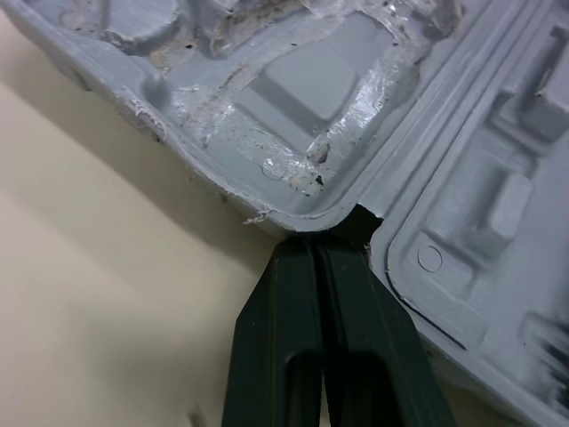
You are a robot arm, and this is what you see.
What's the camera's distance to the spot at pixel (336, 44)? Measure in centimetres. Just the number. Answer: 11.6
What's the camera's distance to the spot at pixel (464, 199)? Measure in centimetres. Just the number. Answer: 10.2
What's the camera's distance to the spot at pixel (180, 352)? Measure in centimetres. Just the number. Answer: 9.9
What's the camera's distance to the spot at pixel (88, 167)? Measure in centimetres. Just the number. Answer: 11.9
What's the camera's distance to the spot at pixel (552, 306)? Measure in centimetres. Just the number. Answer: 9.9
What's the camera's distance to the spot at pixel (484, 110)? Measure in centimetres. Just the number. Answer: 11.3
